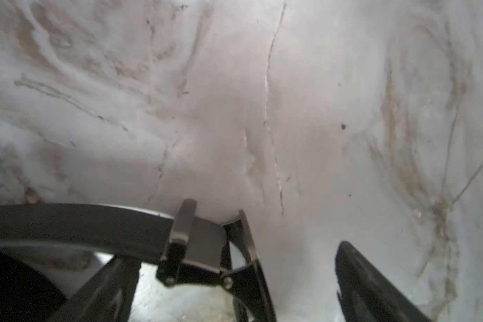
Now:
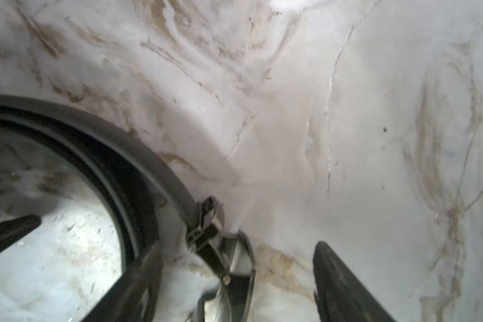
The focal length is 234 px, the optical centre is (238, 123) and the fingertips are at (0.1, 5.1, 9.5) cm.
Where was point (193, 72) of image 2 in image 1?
[89, 104]
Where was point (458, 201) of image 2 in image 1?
[444, 193]
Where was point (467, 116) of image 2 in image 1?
[447, 88]
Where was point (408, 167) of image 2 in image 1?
[378, 165]
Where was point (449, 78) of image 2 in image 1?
[418, 46]
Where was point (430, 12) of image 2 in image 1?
out of view
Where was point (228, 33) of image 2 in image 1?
[123, 46]
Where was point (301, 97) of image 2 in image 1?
[232, 108]
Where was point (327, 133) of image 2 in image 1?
[271, 145]
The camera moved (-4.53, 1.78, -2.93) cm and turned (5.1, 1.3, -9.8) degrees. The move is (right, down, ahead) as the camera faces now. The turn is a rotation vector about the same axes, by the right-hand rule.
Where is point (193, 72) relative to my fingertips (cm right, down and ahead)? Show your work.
Same point in image 1: (89, 104)
Lens distortion: small
Corrected for the turn = (89, 104) rotated by (-5.1, -1.3, 9.8) degrees = (86, 99)
Shift in x = 86 - 193 = -107 px
Pixels from centre = 86 - 238 = -152 px
Depth = (focal length * move right - pixels from centre * move ahead) / shift = (234 * (-4.53) - (-152) * (-2.93)) / (-107) = (-1060.02 - 445.36) / (-107) = -1505.38 / (-107) = 14.1 cm
Right of the camera ≈ -2.6 cm
Down from the camera ≈ -2.8 cm
From the fingertips = (right, down, depth) - fingertips = (-2.6, -2.8, 14.1) - (0.1, 5.1, 9.5) = (-2.7, -7.9, 4.6) cm
If I closed now, would that point be between the fingertips? no
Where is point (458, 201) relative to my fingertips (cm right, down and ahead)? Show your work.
Same point in image 1: (444, 193)
Lens distortion: small
Corrected for the turn = (444, 193) rotated by (-5.1, -1.3, 9.8) degrees = (425, 249)
Shift in y = 249 - 201 = 48 px
Pixels from centre = 249 - 123 = 126 px
Depth = (focal length * move down - pixels from centre * move ahead) / shift = (234 * 1.78 - 126 * (-2.93)) / 48 = (416.52 - (-369.18)) / 48 = 785.7 / 48 = 16.4 cm
Right of the camera ≈ 15.5 cm
Down from the camera ≈ 5.1 cm
From the fingertips = (right, down, depth) - fingertips = (15.5, 5.1, 16.4) - (0.1, 5.1, 9.5) = (15.4, 0.0, 6.9) cm
If I closed now, would that point be between the fingertips? no
